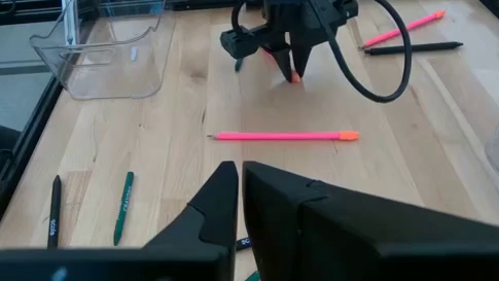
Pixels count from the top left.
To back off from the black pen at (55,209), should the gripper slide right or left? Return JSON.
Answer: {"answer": "right"}
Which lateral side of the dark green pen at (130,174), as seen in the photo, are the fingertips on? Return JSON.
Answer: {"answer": "right"}
